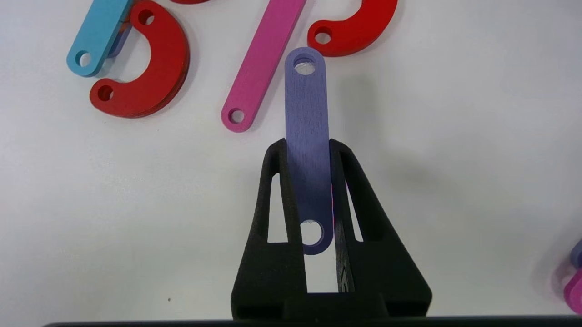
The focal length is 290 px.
The purple strip at pixel <306, 114> and the pink strip at pixel <261, 64> differ in depth, and the closer of them is the purple strip.
The light-blue strip at pixel <97, 36> and the spot at <291, 91> differ in depth, and the closer of them is the spot at <291, 91>.
The spot at <292, 37> lies at roughly 17.2 centimetres from the camera.
